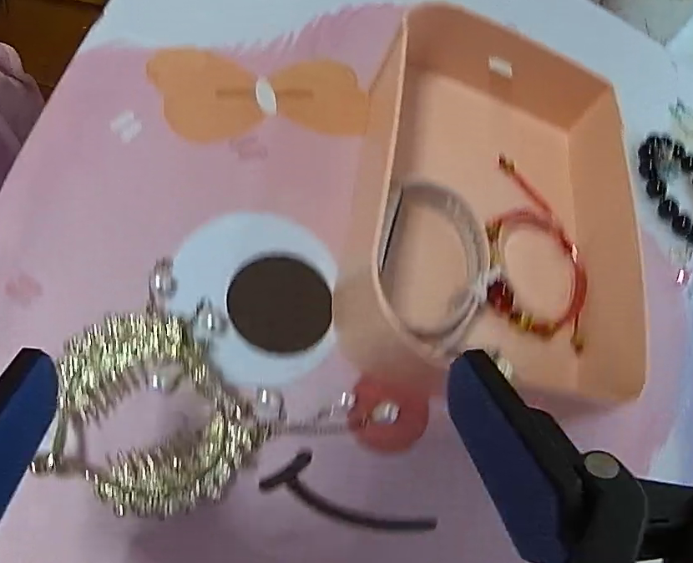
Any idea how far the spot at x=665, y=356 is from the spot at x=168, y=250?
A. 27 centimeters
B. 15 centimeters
A. 27 centimeters

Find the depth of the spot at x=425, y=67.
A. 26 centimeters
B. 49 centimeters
A. 26 centimeters

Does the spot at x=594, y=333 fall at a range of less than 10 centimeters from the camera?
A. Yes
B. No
B. No

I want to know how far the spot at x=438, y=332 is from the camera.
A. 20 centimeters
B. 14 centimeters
A. 20 centimeters

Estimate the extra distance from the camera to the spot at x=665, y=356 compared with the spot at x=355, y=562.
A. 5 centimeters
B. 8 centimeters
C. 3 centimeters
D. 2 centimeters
B. 8 centimeters

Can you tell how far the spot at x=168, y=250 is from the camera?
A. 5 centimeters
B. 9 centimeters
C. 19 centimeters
C. 19 centimeters

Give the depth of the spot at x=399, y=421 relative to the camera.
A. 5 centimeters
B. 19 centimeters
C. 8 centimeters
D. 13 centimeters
B. 19 centimeters

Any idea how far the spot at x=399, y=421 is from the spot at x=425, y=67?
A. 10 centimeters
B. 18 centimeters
B. 18 centimeters

